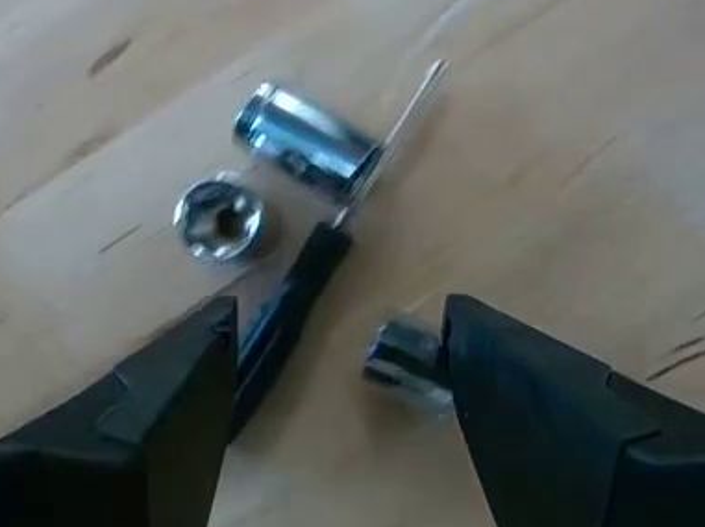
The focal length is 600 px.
hand lateral shift for the black-and-silver bar located at column 300, row 298	left: 1cm
